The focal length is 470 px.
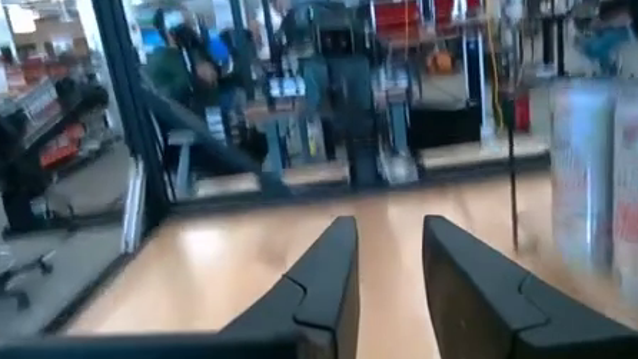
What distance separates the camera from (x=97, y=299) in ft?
1.819

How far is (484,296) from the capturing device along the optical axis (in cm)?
6.9

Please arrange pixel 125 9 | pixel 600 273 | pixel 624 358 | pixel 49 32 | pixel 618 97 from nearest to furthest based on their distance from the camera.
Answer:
pixel 624 358
pixel 618 97
pixel 600 273
pixel 125 9
pixel 49 32

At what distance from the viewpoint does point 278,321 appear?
63mm

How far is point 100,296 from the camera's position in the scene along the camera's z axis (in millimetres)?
561

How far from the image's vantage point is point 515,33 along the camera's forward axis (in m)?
3.393

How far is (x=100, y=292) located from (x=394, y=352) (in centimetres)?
37.4

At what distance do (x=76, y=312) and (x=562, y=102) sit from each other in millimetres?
540

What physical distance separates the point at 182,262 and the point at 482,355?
0.586 metres

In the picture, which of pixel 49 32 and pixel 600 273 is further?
pixel 49 32

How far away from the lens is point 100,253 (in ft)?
2.264

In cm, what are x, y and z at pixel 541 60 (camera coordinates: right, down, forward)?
(165.4, -88.2, 333.2)

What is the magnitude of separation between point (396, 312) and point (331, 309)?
0.394m

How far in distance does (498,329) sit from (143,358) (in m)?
0.048

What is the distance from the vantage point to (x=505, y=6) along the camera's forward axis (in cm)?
339.6

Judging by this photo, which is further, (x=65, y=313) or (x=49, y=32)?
(x=49, y=32)

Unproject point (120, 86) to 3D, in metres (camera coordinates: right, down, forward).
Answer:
(-0.295, -0.139, 0.701)

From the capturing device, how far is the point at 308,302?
0.068 meters

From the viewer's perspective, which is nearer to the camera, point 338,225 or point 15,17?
point 338,225

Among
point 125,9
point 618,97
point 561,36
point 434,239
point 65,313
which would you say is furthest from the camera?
point 561,36

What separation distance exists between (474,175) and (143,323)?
537 millimetres

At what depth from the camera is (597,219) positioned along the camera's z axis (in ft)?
1.176

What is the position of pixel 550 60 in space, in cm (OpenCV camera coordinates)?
(170.4, -87.4, 330.0)
